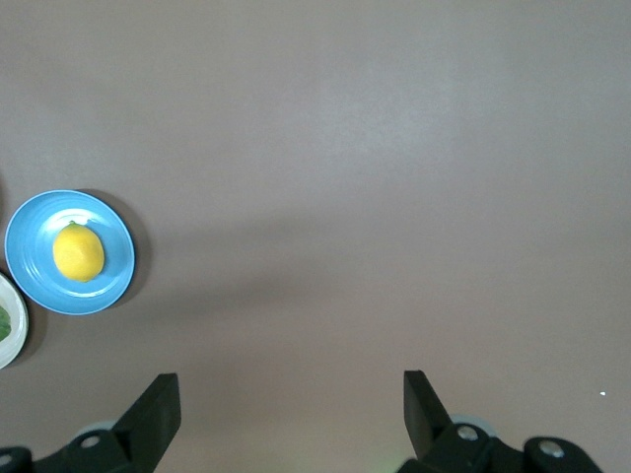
Let me know whether the lemon exceeds 37 millimeters in width. True or false? Answer: true
Work out how far the blue plate is from the camera's viewpoint. (in millimetres) Tell me briefly. Answer: Close to 597 millimeters.
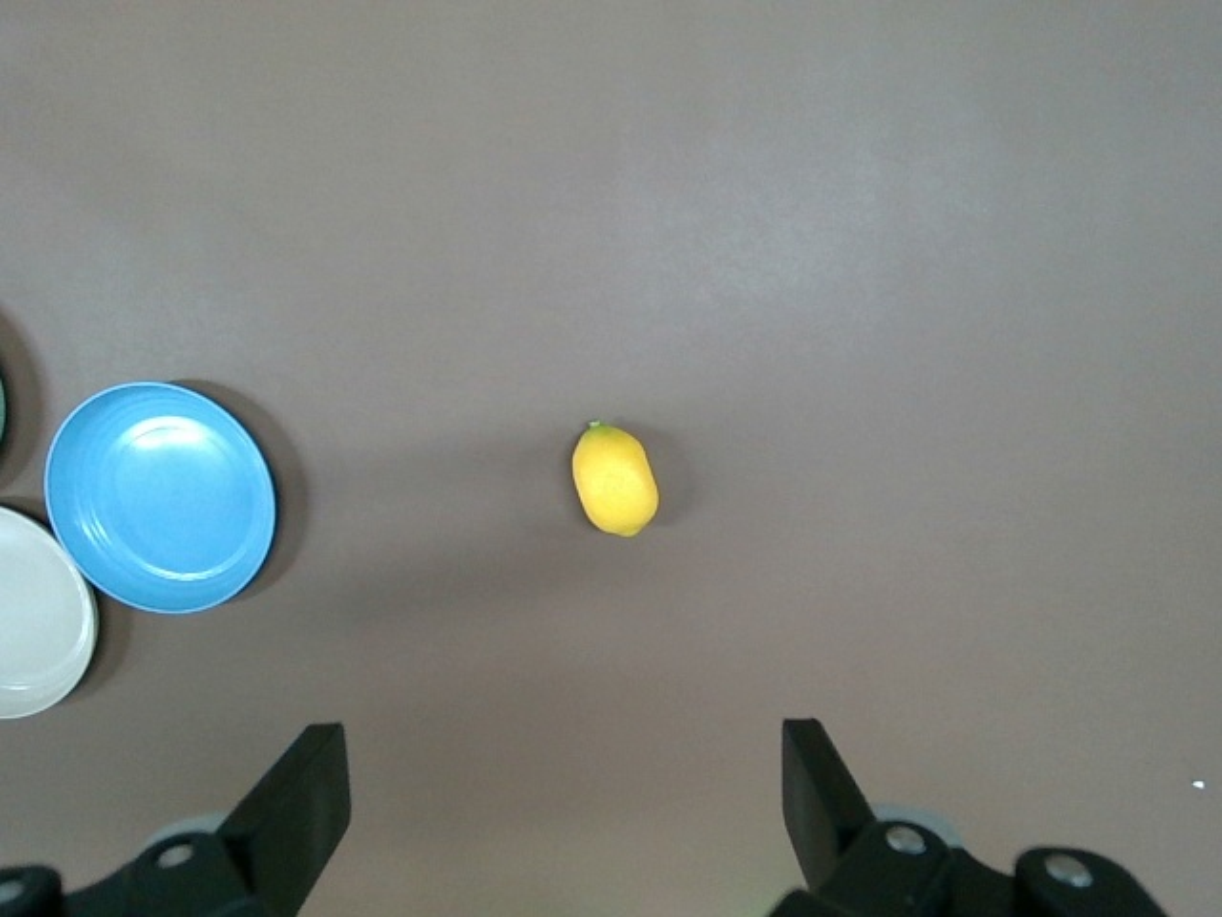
Let me know whether the yellow lemon exceeds 100 millimeters in width. True or false? Answer: false
Work out how far the yellow lemon is from the camera's viewpoint. (in millimetres) Tell me briefly. Answer: Close to 543 millimeters.
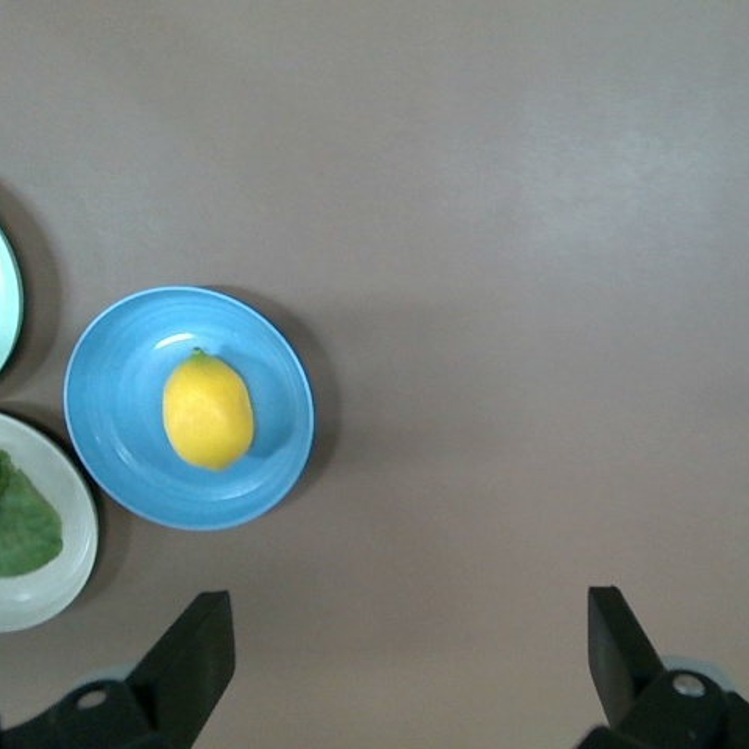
Let me know whether the blue plate exceeds 300 millimeters in width. True or false? Answer: false
Work out how far the blue plate is from the camera's viewpoint. (in millimetres) Tell me briefly. Answer: Close to 477 millimeters.
